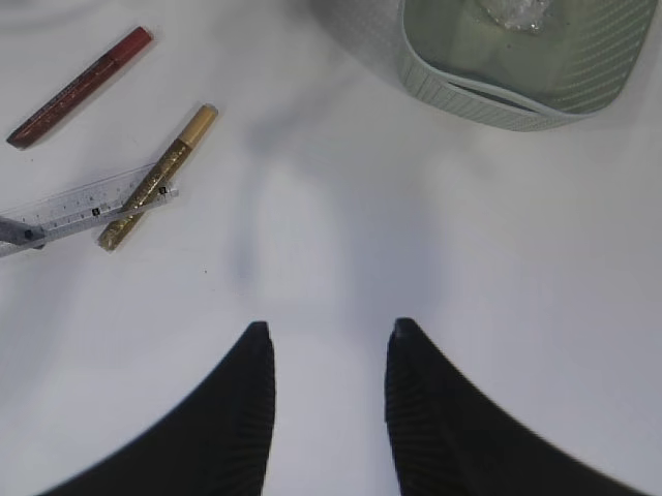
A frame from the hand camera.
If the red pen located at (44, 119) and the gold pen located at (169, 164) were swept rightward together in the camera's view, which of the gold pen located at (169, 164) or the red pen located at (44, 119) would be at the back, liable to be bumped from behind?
the red pen

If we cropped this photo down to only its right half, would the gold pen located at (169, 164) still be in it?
no

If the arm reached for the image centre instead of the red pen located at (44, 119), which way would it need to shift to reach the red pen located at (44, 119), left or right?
left

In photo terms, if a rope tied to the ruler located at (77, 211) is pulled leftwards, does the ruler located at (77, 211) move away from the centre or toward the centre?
away from the centre

